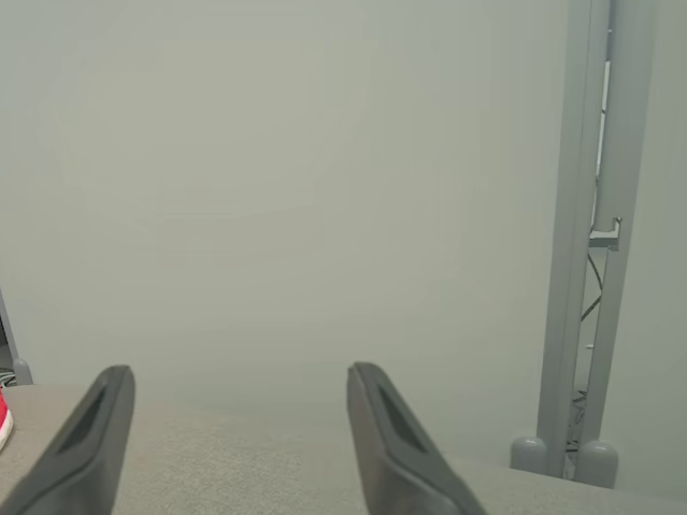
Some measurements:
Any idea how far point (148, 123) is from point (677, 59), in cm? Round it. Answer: They're about 61 centimeters apart.
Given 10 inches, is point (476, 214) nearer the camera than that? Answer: No
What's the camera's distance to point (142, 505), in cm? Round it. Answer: Roughly 33 centimeters from the viewpoint.
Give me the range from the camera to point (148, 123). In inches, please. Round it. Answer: The camera is 30 inches from point (148, 123).
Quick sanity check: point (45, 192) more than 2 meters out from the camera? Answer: No
